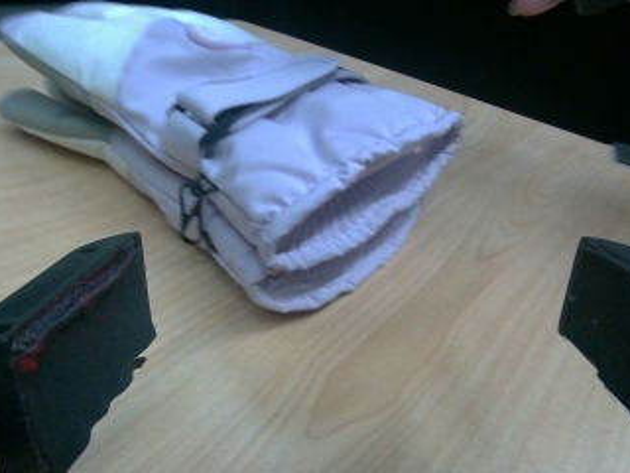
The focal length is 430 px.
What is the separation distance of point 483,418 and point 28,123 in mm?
280

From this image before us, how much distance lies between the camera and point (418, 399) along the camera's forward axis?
0.486ft

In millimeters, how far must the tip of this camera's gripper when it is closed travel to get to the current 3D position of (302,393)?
57

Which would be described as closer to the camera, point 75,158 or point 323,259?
point 323,259

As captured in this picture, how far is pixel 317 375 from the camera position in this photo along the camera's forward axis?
15.1cm

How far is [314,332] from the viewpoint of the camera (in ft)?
0.547

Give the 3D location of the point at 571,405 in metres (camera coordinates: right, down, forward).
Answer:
(0.093, 0.061, 0.153)

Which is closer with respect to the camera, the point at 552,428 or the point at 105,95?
the point at 552,428

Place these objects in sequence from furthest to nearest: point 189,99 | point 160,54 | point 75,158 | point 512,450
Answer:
point 75,158, point 160,54, point 189,99, point 512,450

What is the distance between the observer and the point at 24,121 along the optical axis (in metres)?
0.250

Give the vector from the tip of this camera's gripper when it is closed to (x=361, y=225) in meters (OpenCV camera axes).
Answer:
(0.009, -0.012, 0.063)

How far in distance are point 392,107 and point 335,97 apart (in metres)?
0.024

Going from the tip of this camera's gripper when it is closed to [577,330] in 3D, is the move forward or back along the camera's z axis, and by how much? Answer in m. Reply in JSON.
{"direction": "back", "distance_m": 0.024}

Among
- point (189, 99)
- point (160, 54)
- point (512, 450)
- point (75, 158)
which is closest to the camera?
point (512, 450)

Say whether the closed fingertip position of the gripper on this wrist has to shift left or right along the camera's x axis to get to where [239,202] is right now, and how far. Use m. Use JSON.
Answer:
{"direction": "left", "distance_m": 0.036}

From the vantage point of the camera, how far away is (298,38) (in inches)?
23.10

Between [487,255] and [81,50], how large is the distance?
223 millimetres

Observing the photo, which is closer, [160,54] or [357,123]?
[357,123]

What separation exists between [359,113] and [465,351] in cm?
10.3

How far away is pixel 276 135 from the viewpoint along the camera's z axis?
159mm

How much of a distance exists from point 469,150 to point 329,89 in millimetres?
182

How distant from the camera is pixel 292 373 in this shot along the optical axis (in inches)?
5.91

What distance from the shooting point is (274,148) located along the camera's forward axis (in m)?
0.154

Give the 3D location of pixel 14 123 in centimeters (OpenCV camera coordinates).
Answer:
(-18.0, -6.8, 25.5)

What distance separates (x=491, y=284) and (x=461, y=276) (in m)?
0.014

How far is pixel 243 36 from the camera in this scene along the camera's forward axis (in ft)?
0.661

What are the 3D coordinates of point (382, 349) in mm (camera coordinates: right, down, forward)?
(26, 43, 164)
